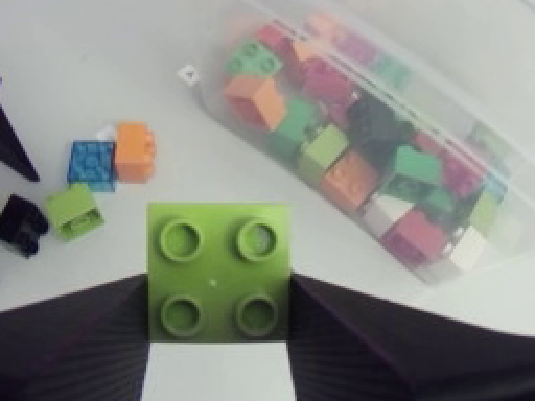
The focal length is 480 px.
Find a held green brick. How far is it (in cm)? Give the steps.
Pixel: (226, 268)
Edge pixels: (147, 272), (291, 272)
Size in the image = 291 - 147 = 144 px
True size ≈ 3.0 cm
Distance = focal length * true size / size in the image = 480 * 3.0 / 144 = 10.0 cm
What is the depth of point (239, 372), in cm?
27.4
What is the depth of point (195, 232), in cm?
9.6
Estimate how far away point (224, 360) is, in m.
0.278
